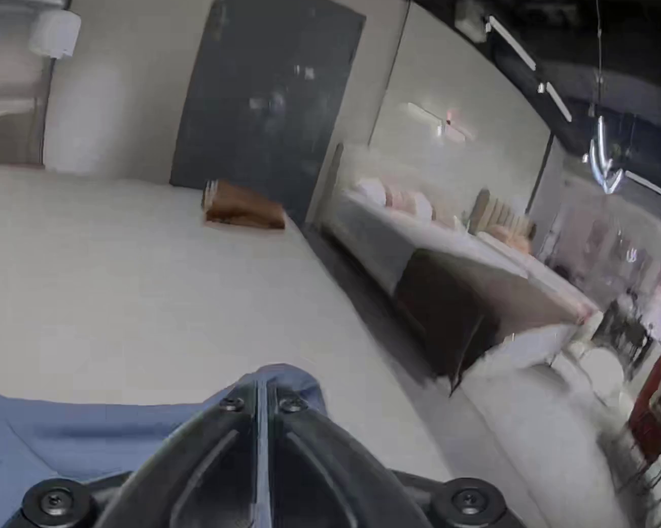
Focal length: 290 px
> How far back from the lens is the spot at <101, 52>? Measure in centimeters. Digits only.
148.1
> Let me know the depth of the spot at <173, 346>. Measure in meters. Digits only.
0.367
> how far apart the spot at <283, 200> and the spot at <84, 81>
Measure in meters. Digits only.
2.322
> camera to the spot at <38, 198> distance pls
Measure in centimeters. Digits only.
53.8
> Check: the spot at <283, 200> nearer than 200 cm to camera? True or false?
False.
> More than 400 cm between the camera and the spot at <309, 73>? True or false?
False.
